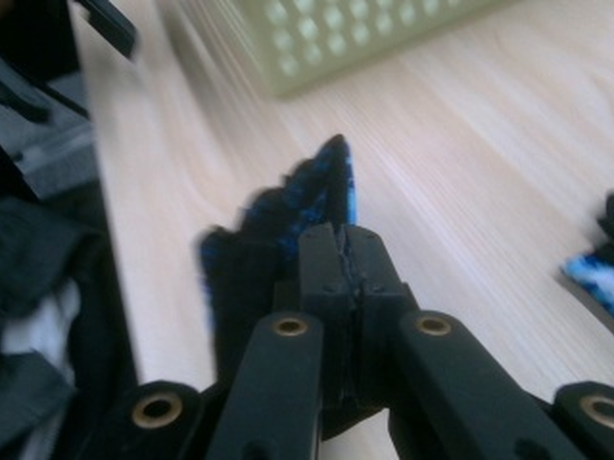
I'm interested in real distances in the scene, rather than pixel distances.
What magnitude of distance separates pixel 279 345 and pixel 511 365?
12.3 centimetres

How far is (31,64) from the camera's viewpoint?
131.3 centimetres

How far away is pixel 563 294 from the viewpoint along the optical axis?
0.539 ft

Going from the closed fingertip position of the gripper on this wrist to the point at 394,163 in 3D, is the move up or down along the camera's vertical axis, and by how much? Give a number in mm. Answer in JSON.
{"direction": "up", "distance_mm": 40}

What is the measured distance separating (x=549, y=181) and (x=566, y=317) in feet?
0.216

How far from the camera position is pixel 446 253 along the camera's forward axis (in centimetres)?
18.2

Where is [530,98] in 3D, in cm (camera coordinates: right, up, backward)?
(11.8, 6.9, -22.1)

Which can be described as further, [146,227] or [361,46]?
[361,46]

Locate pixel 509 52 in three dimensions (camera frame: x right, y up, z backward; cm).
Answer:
(11.7, 10.3, -24.3)

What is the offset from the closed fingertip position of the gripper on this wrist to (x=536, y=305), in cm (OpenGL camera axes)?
(8.3, -2.3, -5.1)

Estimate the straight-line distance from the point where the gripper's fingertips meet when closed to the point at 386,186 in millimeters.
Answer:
104

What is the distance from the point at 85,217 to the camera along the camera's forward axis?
360mm

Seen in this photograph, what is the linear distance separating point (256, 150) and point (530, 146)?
0.463ft

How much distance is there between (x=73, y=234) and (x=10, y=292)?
0.058 m

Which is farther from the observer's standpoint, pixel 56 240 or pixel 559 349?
pixel 56 240

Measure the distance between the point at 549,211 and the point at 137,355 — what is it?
19.1 cm

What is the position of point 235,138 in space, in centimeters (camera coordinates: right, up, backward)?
(-4.2, 5.4, -24.4)

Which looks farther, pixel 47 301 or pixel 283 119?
pixel 47 301

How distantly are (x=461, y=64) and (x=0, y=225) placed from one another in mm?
363

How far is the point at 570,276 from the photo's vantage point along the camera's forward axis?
16.6cm

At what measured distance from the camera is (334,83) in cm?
25.5

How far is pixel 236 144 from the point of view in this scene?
0.791 feet

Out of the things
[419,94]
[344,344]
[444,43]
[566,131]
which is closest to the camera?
[344,344]

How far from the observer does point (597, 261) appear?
16.0 centimetres

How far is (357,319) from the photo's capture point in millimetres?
80

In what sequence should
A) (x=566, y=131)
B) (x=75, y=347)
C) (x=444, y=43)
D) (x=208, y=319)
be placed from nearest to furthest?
(x=208, y=319) < (x=566, y=131) < (x=444, y=43) < (x=75, y=347)

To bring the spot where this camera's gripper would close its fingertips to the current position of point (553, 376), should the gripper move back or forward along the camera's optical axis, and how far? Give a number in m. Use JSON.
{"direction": "forward", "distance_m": 0.037}
